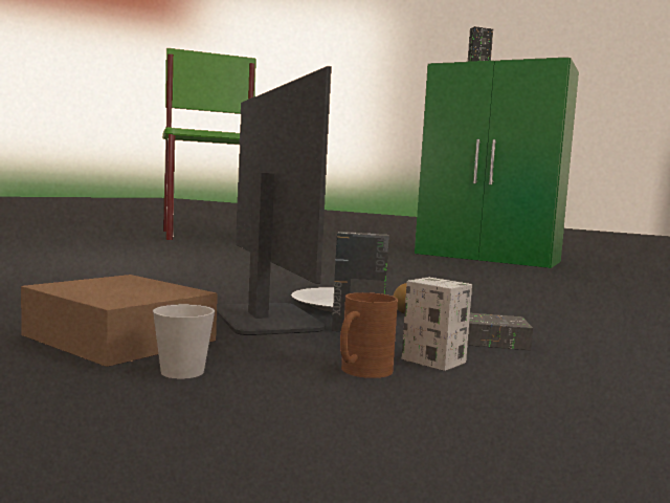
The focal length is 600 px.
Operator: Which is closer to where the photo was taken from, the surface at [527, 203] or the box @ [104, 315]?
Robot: The box @ [104, 315].
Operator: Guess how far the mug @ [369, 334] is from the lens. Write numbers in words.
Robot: Eighty-four centimetres.
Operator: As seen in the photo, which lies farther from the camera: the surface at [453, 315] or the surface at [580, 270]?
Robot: The surface at [580, 270].
